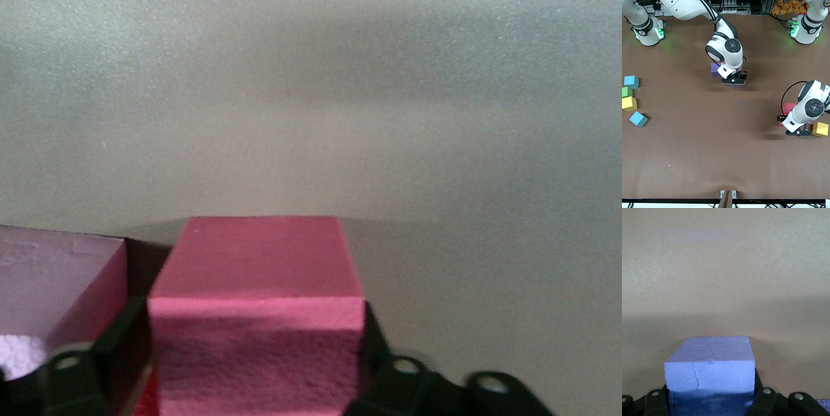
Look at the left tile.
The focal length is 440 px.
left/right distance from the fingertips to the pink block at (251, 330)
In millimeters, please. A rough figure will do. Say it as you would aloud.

Right by three millimetres.

